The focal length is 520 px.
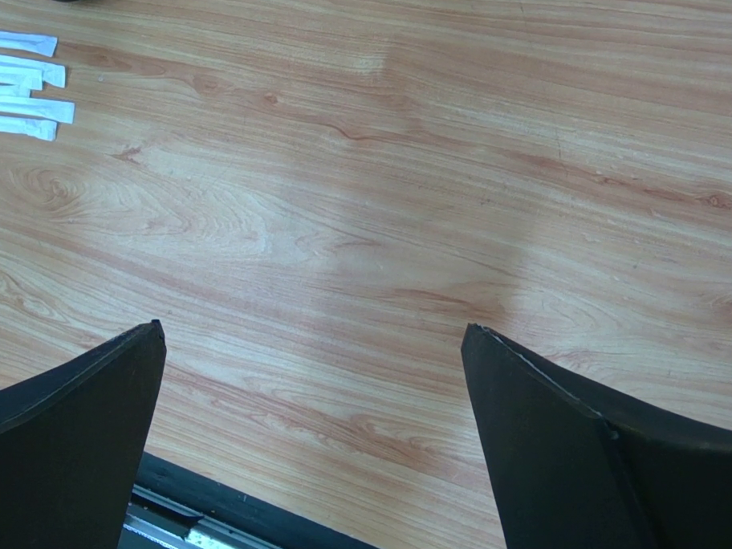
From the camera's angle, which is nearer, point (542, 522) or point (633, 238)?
point (542, 522)

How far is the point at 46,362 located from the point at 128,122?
0.191 meters

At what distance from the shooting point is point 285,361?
1.114 feet

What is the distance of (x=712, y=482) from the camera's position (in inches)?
2.35

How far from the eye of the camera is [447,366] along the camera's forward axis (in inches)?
12.71

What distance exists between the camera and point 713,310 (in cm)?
29.9

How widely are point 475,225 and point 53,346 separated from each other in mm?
317

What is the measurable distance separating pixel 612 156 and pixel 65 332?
1.261 feet

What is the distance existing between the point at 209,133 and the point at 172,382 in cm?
17.5

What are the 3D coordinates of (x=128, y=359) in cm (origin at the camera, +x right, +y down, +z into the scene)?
(-5.7, 2.0, 11.8)

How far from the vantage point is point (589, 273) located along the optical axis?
1.013 feet

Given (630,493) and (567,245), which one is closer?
(630,493)

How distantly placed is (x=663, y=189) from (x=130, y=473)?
301mm

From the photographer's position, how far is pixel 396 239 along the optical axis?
0.325m

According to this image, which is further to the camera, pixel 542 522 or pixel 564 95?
pixel 564 95

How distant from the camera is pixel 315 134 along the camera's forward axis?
1.089 feet

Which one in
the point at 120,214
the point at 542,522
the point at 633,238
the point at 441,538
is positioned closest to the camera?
the point at 542,522

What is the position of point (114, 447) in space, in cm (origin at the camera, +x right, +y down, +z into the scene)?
(-5.6, 3.9, 10.9)

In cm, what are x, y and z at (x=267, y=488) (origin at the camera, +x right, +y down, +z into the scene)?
(-6.7, 14.5, 34.4)

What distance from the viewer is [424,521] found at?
0.328 meters

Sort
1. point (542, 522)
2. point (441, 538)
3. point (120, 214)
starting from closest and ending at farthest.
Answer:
point (542, 522), point (441, 538), point (120, 214)

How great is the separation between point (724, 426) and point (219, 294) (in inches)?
12.02

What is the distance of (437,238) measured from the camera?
1.055 feet
